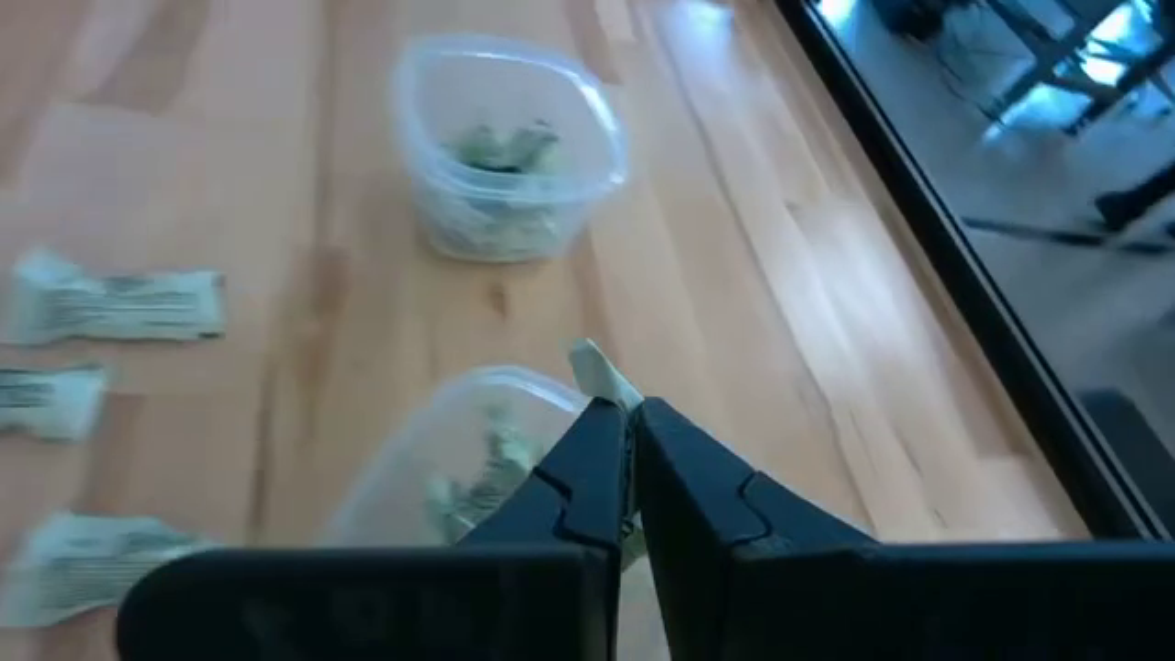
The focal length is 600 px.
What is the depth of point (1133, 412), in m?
1.824
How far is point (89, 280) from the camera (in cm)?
19.1
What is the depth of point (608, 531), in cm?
6.2
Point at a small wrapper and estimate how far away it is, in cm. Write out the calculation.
Pixel: (50, 401)
Edge pixels: (53, 371), (53, 439)
Size in pixels = 439 - 371 = 68 px
Physical size ~ 1.9 cm
Distance from the camera = focal length * physical size / size in pixels = 600 * 1.9 / 68 = 16.8 cm
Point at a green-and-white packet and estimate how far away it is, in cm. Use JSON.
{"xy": [87, 557], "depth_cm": 15.1}
